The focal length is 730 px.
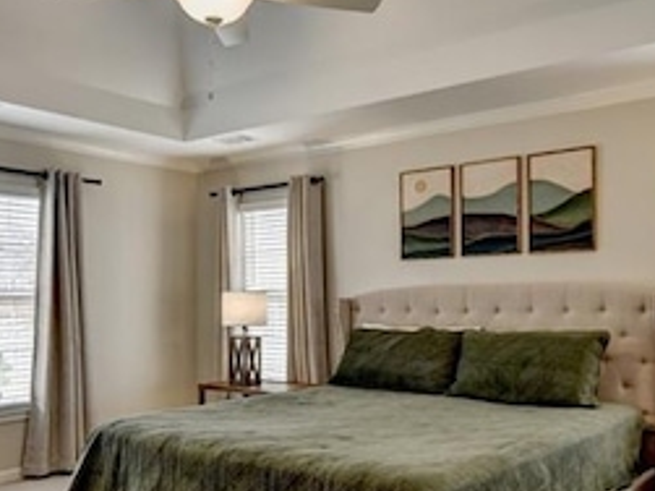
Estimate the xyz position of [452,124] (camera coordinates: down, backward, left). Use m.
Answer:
(-0.81, -5.00, -0.87)

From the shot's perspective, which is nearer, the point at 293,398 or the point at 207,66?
the point at 293,398

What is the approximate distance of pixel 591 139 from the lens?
172 inches

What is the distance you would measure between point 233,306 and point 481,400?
2.20 m

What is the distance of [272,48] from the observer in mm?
5042

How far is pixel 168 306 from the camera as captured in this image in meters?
6.49

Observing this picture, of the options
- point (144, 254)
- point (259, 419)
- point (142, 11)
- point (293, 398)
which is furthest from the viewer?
point (144, 254)

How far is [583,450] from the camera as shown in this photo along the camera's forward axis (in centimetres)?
305

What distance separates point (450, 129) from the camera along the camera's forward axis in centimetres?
504

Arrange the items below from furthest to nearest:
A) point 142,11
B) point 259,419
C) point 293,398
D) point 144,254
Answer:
point 144,254 → point 142,11 → point 293,398 → point 259,419

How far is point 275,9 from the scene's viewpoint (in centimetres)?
488

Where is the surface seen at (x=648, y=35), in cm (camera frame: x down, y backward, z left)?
(-100, -348, -155)

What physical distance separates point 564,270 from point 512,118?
3.43 feet

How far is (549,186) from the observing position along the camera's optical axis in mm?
4529

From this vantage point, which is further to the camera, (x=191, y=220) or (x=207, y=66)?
(x=191, y=220)

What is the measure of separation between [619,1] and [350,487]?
270cm

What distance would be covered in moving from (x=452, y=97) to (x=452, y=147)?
629 mm

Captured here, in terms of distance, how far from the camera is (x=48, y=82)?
492cm

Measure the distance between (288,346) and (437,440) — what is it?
295cm

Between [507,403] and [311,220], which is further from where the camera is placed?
[311,220]

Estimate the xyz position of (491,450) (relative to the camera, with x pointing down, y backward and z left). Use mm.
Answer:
(780, -2669, -629)

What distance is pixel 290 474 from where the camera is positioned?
8.56 feet

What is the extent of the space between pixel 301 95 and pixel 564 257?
6.57 ft
